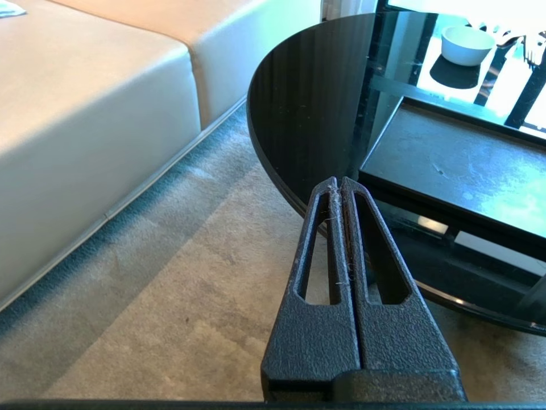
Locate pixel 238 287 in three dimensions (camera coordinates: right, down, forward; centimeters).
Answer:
(-8.2, 20.4, 92.0)

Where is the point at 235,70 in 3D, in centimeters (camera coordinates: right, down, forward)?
(-11.0, -40.5, 115.0)

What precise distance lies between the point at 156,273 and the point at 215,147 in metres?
0.505

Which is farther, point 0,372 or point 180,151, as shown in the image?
point 180,151

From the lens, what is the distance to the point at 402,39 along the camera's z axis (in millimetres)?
889

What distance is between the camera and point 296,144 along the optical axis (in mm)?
600

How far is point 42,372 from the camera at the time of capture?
2.621 feet

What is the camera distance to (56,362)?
81.2 centimetres

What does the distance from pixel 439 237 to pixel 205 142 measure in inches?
38.91

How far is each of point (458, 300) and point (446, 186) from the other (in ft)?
0.616

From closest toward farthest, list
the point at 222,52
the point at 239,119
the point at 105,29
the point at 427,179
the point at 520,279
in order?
the point at 520,279 → the point at 427,179 → the point at 105,29 → the point at 222,52 → the point at 239,119

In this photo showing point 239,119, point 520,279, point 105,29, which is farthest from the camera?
point 239,119

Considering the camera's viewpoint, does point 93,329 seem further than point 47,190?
Yes

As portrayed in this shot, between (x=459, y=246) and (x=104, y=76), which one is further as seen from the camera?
(x=104, y=76)

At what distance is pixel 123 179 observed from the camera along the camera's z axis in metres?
0.899

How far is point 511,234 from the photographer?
462 mm

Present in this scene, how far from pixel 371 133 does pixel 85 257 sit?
784 millimetres

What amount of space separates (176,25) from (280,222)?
58.6cm

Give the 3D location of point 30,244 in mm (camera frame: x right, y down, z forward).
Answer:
(-452, 75, 741)

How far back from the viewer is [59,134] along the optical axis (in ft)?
2.297

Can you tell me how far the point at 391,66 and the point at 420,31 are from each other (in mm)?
230

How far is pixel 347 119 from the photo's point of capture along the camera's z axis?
651 mm

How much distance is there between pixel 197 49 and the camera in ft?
3.169
